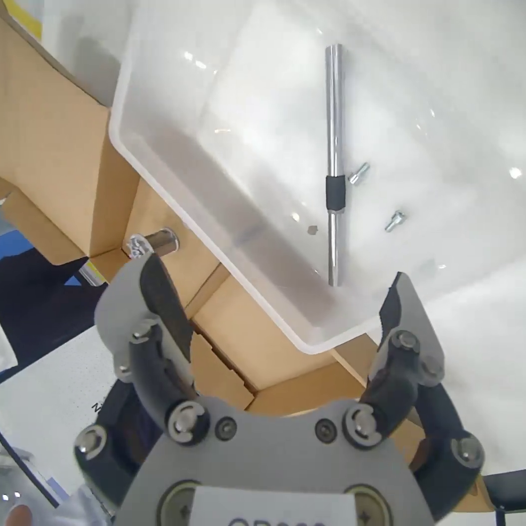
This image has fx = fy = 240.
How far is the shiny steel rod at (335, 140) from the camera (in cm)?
22.1
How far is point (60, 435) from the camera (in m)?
1.348
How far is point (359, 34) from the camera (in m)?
0.174
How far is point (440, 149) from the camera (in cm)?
18.4
